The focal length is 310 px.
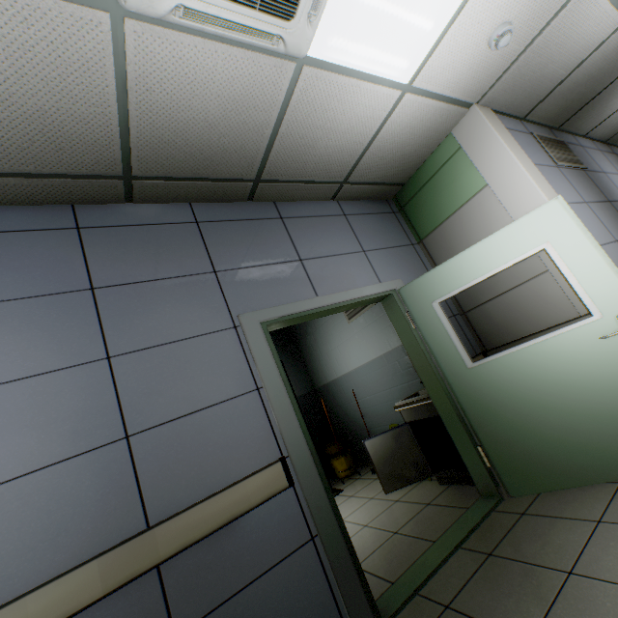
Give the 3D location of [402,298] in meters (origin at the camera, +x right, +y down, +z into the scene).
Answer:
(0.96, -0.10, 3.18)

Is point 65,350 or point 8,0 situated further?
point 65,350

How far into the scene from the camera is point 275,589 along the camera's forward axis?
1738 mm

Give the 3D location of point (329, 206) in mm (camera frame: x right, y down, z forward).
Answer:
(229, -1136, 3412)

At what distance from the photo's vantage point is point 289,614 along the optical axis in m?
1.71

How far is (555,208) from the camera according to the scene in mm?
2428

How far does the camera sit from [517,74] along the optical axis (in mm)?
2824

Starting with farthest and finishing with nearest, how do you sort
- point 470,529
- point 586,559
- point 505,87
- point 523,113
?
1. point 523,113
2. point 505,87
3. point 470,529
4. point 586,559

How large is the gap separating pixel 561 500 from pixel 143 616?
2.83m

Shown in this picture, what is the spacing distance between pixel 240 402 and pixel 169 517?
0.72 meters

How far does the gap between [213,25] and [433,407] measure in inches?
139

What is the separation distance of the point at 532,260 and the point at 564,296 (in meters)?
0.41

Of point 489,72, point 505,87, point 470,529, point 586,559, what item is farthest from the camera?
point 505,87

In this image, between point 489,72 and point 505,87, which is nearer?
point 489,72

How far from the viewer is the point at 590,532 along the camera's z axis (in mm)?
1918

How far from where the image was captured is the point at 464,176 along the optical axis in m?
3.20

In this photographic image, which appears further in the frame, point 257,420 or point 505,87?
point 505,87

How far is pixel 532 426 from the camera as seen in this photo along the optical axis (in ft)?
8.23

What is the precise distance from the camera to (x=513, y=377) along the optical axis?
2.58m

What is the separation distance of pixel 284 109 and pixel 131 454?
243 centimetres

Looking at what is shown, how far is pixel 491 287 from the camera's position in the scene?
3.20 metres

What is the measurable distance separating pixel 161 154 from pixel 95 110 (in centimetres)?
44

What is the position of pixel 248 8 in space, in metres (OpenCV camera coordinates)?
(-0.30, -1.50, 1.54)
